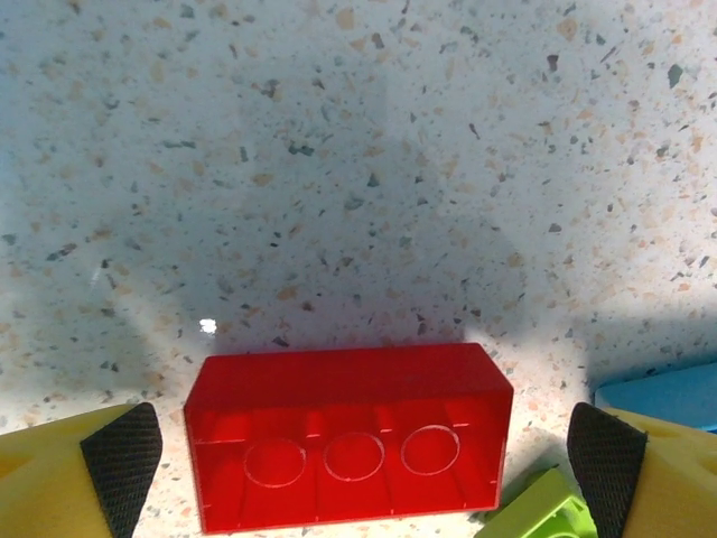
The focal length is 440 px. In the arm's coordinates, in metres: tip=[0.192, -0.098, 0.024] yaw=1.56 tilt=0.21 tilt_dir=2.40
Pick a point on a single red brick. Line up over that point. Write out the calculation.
Single red brick: at (347, 448)
Spot straight below the gripper: (364, 428)
Error right in the image ≈ -0.004 m
Error up in the image ≈ 0.000 m
Image right, in the arm's axes = (cos(yaw), sin(yaw)) = (cos(1.56), sin(1.56)) = (0.011, 1.000)
Image up, in the arm's axes = (-sin(yaw), cos(yaw)) = (-1.000, 0.011)
Move = error right × image right + error up × image up = -0.004 × (0.011, 1.000) + 0.000 × (-1.000, 0.011) = (0.000, -0.004) m
Goal = tip + move = (0.192, -0.098) + (0.000, -0.004) = (0.192, -0.102) m
Length of the move = √(0.000² + (-0.004)²) = 0.004 m
Lined up already (within 0.02 m)? 0.004 < 0.02, so yes
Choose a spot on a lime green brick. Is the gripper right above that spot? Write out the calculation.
Lime green brick: at (543, 510)
Spot straight below the gripper: (364, 428)
Error right in the image ≈ 0.047 m
Error up in the image ≈ -0.033 m
Image right, in the arm's axes = (cos(yaw), sin(yaw)) = (cos(1.56), sin(1.56)) = (0.011, 1.000)
Image up, in the arm's axes = (-sin(yaw), cos(yaw)) = (-1.000, 0.011)
Move = error right × image right + error up × image up = 0.047 × (0.011, 1.000) + (-0.033) × (-1.000, 0.011) = (0.034, 0.047) m
Goal = tip + move = (0.192, -0.098) + (0.034, 0.047) = (0.226, -0.051) m
Length of the move = √(0.034² + 0.047²) = 0.058 m
Lined up (within 0.02 m)? 0.058 ≥ 0.02, so no
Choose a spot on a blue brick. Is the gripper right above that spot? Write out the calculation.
Blue brick: at (661, 395)
Spot straight below the gripper: (364, 428)
Error right in the image ≈ 0.073 m
Error up in the image ≈ -0.001 m
Image right, in the arm's axes = (cos(yaw), sin(yaw)) = (cos(1.56), sin(1.56)) = (0.011, 1.000)
Image up, in the arm's axes = (-sin(yaw), cos(yaw)) = (-1.000, 0.011)
Move = error right × image right + error up × image up = 0.073 × (0.011, 1.000) + (-0.001) × (-1.000, 0.011) = (0.002, 0.073) m
Goal = tip + move = (0.192, -0.098) + (0.002, 0.073) = (0.194, -0.025) m
Length of the move = √(0.002² + 0.073²) = 0.073 m
Lined up (within 0.02 m)? 0.073 ≥ 0.02, so no
